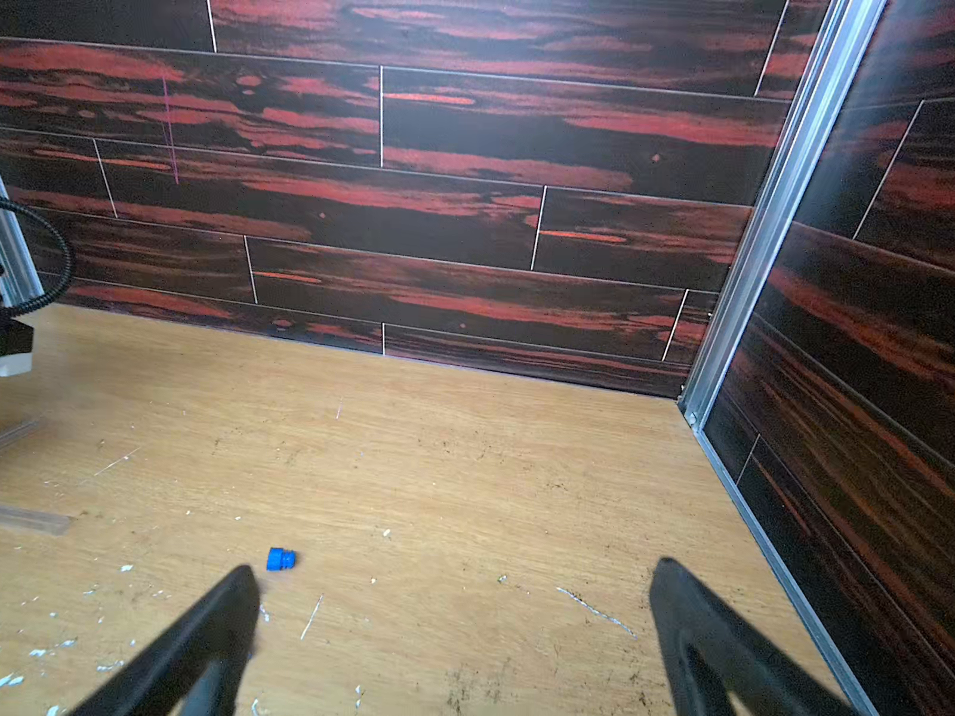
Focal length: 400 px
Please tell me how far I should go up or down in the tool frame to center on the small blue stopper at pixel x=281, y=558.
It's 8 inches down in the gripper's frame.
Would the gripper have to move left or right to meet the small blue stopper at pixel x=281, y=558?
Should be left.
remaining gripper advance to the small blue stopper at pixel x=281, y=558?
6 inches from the fingertips.
